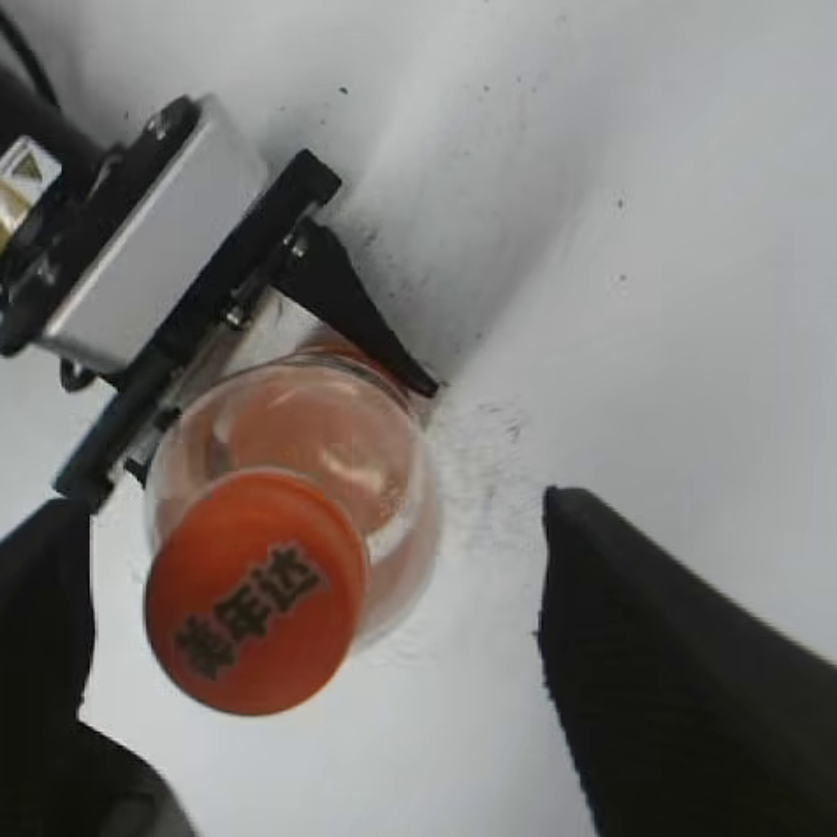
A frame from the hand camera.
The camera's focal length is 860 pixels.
> Is the cap @ <254, 595> left or right of the gripper, and by how much in meters?
left 0.008 meters
> Guess how far the cap @ <254, 595> is from the lens. (Unit: meters)
0.109 meters
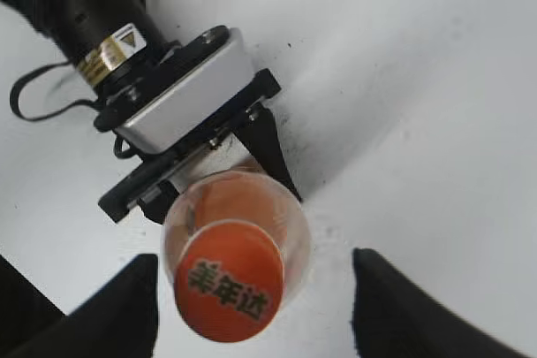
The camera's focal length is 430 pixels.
> Is the orange cap @ <229, 281> left or right of the gripper, and by how much in meters?
left 0.007 meters
> Guess how far the orange cap @ <229, 281> is from the lens. (Unit: meters)
0.106 meters
